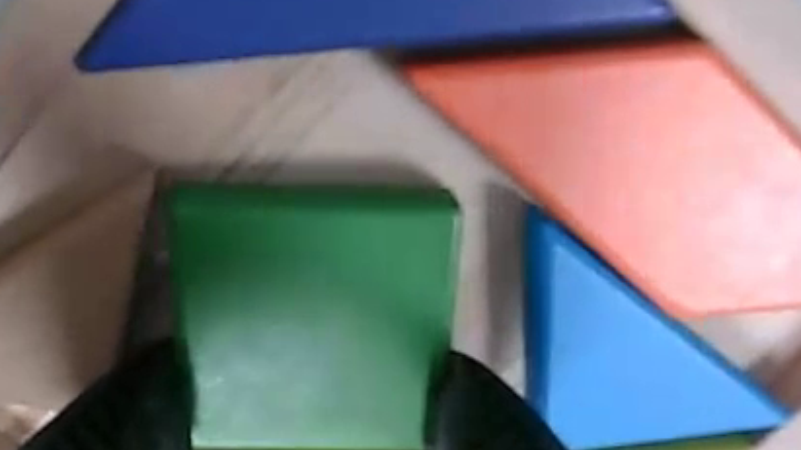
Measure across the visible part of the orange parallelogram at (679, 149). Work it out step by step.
True size ≈ 2.9 cm
Edges: (592, 246), (742, 82)
Size in the image = √((742 - 592)² + (246 - 82)²) = 222 px
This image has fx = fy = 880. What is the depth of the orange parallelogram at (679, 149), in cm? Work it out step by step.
Depth = focal length × true size / size in the image = 880 × 2.9 / 222 = 11.5 cm
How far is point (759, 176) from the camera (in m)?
0.122
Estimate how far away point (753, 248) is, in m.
0.128
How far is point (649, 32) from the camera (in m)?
0.116
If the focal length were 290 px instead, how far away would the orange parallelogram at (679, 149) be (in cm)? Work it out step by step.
Depth = focal length × true size / size in the image = 290 × 2.9 / 222 = 3.8 cm
